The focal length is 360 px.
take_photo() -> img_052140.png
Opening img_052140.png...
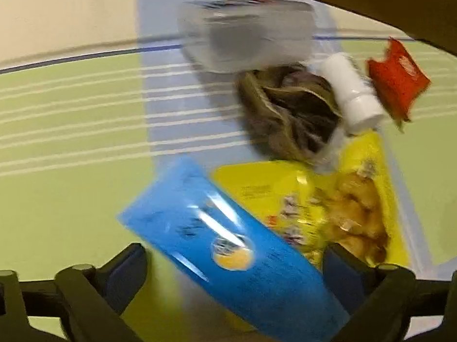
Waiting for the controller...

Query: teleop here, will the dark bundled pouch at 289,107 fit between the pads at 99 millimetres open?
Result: yes
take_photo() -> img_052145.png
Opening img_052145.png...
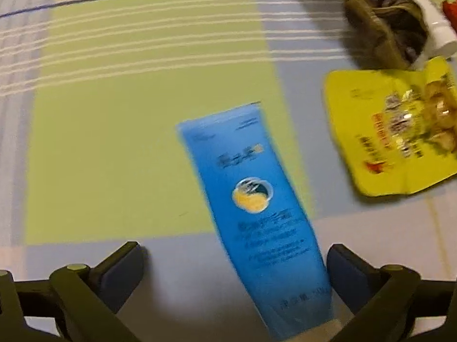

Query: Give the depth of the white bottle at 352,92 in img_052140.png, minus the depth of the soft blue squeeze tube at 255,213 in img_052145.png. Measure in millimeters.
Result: 32 millimetres
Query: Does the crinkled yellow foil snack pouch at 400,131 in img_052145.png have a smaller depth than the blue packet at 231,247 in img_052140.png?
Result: no
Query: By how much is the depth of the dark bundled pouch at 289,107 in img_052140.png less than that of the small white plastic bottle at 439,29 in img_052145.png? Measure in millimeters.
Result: 39 millimetres
